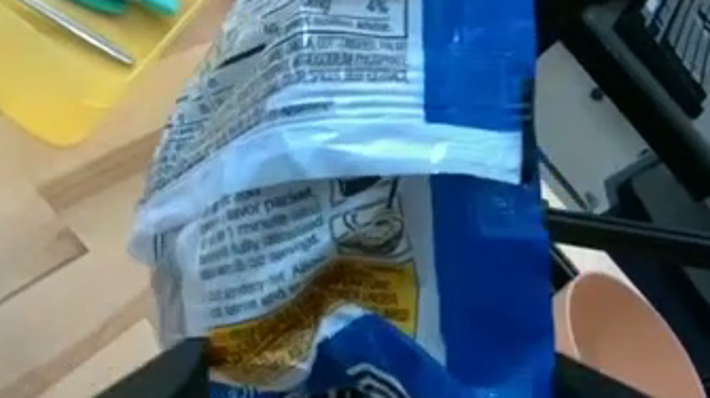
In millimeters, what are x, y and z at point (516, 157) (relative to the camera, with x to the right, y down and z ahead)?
(19, -5, 84)

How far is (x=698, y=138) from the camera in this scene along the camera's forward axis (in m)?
0.91

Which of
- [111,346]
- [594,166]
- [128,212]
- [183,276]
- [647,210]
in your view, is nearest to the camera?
[183,276]

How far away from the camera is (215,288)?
0.10 m

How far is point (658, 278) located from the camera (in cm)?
154.4

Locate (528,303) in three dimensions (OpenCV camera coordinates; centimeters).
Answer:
(2.1, 1.3, 8.4)

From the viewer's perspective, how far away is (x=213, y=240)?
10.2 centimetres

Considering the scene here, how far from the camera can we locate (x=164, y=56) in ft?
1.49

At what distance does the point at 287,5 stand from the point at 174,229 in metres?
0.04

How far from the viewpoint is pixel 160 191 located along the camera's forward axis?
0.379 feet

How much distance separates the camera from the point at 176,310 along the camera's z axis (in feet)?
0.36

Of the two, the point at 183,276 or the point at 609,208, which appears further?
the point at 609,208

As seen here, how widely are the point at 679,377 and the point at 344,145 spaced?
19.88 inches

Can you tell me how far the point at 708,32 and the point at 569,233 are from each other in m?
0.82

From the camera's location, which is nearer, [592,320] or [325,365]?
[325,365]

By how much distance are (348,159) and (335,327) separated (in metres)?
0.02

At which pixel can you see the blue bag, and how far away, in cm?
[350,221], 9.2 cm

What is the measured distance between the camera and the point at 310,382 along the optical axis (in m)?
0.10
